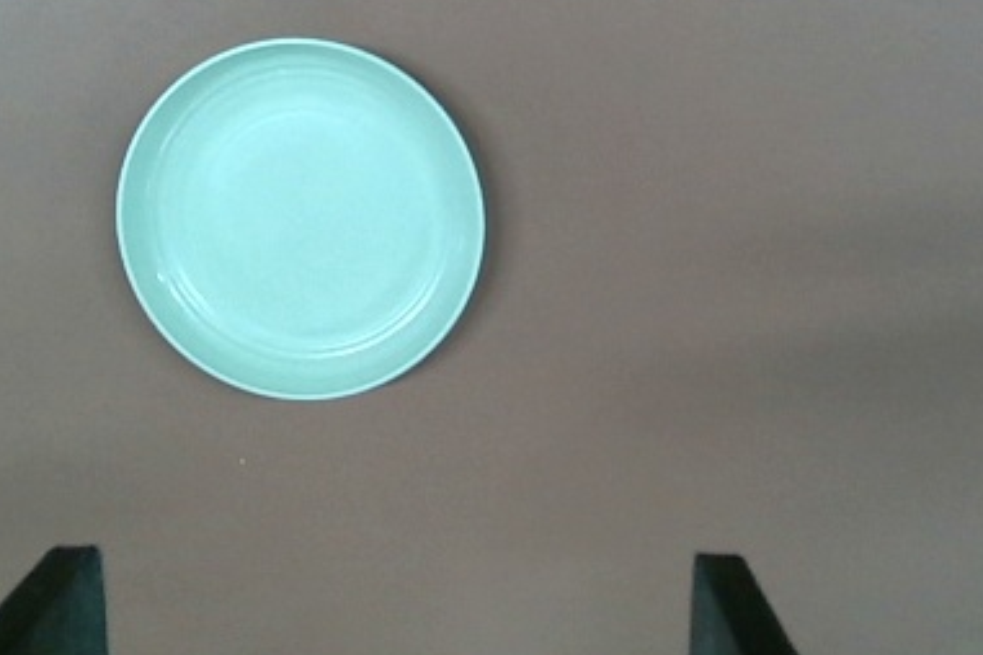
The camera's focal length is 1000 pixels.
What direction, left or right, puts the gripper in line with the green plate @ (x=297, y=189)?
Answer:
left
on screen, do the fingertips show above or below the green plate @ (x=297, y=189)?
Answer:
below
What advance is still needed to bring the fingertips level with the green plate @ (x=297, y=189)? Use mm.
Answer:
400 millimetres
